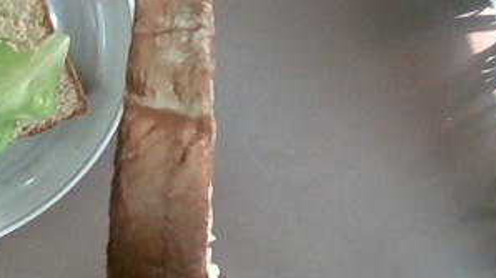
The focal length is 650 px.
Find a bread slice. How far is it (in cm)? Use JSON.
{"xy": [162, 178], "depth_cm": 11.1}
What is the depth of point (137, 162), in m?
0.112
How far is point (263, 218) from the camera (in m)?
0.524
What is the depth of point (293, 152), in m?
0.510
